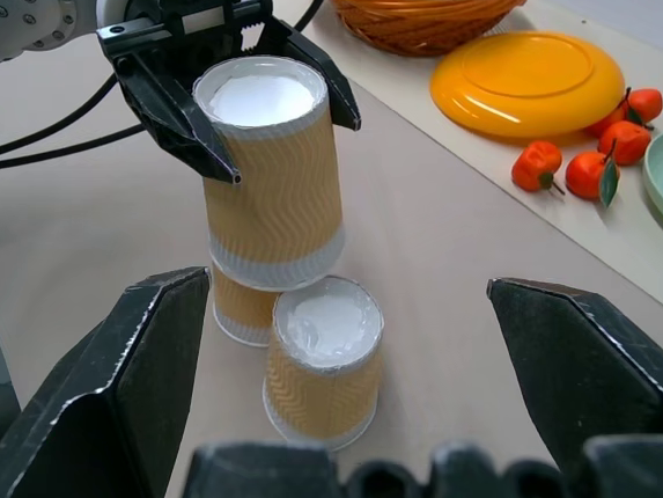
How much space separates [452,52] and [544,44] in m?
0.099

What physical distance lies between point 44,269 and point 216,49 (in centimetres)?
23.0

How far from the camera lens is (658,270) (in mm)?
381

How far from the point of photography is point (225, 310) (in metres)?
0.291

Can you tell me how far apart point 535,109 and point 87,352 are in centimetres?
49.1

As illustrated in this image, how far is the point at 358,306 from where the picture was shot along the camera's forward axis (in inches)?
9.32

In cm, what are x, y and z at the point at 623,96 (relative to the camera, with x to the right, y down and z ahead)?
(30.5, -15.9, 48.4)

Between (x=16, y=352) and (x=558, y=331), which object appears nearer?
(x=558, y=331)

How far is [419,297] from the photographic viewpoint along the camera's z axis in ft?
1.143

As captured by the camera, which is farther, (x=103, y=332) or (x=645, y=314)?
(x=645, y=314)

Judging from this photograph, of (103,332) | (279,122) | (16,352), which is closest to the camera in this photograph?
(103,332)

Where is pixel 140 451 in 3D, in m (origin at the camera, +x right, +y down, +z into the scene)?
(-0.027, 0.028, 0.061)

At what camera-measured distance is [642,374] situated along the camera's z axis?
0.202ft

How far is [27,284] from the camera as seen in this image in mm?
319

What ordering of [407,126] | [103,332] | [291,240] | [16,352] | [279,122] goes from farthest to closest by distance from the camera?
[407,126] → [16,352] → [291,240] → [279,122] → [103,332]

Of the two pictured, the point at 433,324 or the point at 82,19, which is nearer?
the point at 82,19

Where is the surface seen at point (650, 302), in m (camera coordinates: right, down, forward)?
(0.250, 0.042, 0.359)

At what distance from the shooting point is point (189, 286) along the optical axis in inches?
3.43

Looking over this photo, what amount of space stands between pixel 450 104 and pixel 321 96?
353mm

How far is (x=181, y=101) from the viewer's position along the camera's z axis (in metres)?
0.169

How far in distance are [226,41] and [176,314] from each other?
6.57 inches

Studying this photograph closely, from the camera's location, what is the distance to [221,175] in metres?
0.167

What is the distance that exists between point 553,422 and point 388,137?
1.425 feet
